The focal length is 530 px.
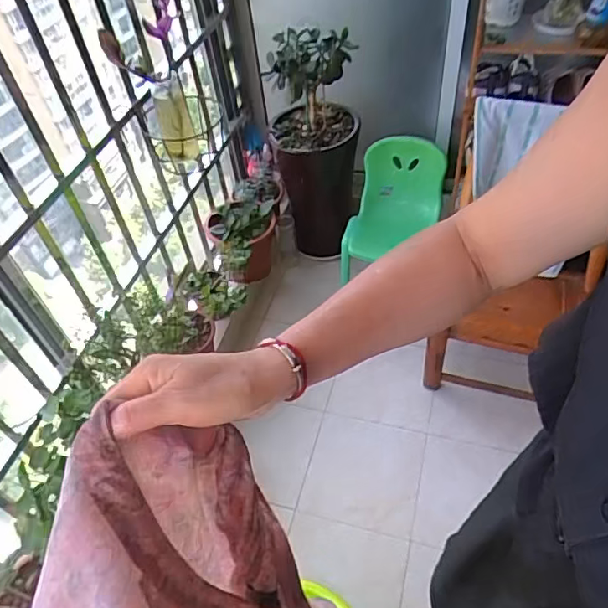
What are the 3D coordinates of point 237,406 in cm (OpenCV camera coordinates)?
(-4.3, 6.6, 34.4)

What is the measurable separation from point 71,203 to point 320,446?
2.838 feet

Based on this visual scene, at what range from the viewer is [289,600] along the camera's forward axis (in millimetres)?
468

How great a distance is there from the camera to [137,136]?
1.246m

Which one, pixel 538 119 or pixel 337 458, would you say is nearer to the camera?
pixel 538 119

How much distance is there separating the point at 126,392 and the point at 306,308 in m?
1.581

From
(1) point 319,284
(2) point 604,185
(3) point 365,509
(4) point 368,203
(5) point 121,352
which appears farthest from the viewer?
(1) point 319,284

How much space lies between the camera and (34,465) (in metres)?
1.066

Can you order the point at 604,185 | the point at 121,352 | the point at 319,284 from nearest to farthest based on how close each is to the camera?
the point at 604,185, the point at 121,352, the point at 319,284

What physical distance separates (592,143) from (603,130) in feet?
0.033

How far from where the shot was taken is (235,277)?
5.126ft

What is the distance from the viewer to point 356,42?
1469mm

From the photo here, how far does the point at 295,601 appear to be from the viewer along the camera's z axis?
47.0cm

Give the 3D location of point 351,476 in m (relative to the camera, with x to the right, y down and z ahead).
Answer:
(0.125, 0.458, 1.405)

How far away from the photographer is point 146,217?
54.44 inches

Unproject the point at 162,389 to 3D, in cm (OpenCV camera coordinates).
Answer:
(-9.0, 5.5, 33.7)

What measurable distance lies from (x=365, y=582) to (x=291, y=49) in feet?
4.537

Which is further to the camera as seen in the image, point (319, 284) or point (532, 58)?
point (319, 284)

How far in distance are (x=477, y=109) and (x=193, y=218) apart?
84.6 cm

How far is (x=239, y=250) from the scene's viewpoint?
1.510 m

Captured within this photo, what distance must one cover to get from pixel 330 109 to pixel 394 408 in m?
0.976

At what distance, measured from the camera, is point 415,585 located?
1218 mm

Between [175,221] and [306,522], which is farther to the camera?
[175,221]
